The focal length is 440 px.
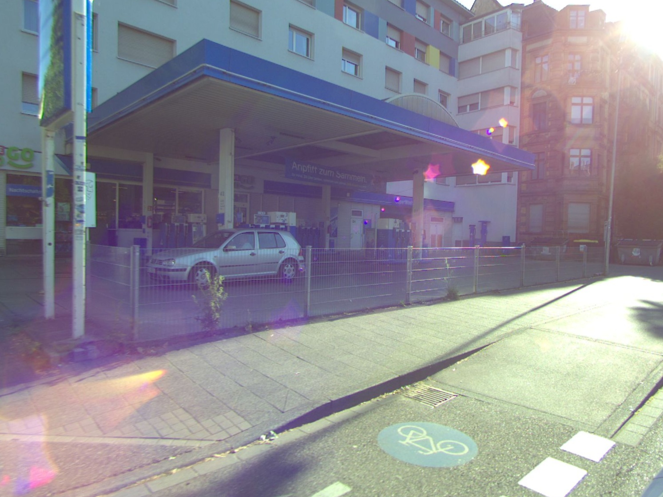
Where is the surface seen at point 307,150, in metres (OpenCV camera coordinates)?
(-1.05, -4.03, 18.73)

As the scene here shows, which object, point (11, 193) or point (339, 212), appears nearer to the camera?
point (11, 193)

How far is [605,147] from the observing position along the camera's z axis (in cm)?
3259

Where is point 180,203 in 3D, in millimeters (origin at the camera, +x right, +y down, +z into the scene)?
(-8301, -2379, 24263)

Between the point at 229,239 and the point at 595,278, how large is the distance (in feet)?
38.0

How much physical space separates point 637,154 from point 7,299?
41027mm

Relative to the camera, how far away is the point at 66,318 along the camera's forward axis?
5.83m

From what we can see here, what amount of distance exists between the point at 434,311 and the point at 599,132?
96.0 feet

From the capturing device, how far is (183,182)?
65.2 ft

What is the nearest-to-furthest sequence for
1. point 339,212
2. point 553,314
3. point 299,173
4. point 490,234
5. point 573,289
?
1. point 553,314
2. point 573,289
3. point 299,173
4. point 339,212
5. point 490,234

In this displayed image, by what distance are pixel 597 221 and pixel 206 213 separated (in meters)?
26.3

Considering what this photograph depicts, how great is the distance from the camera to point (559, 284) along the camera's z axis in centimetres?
1207

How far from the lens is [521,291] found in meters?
10.3

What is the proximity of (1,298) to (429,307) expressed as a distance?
7638 millimetres

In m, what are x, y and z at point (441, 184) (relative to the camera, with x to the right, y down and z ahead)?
(8.56, -4.81, 34.29)

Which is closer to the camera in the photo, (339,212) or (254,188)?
(254,188)

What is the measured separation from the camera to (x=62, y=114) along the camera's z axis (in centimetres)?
501

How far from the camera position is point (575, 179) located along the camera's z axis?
99.5ft

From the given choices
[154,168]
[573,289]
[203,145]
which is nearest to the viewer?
[573,289]

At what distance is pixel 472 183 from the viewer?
114 ft

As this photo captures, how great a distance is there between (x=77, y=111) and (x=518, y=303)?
26.0ft

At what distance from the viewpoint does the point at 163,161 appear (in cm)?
1916

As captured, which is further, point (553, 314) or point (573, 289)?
point (573, 289)
